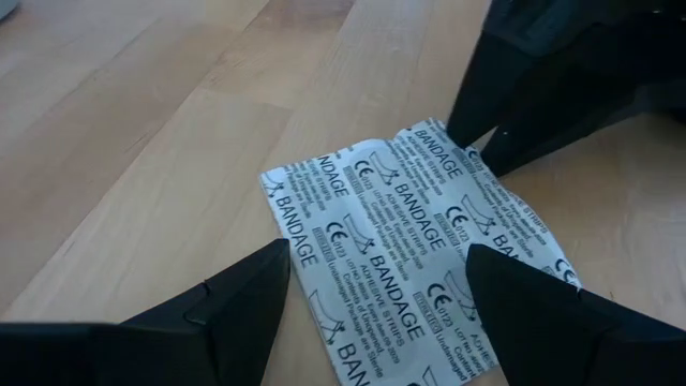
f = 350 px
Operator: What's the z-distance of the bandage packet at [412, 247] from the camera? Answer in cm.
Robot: About 9.5 cm
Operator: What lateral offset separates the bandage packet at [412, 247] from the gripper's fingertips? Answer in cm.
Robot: Right: 0.8 cm
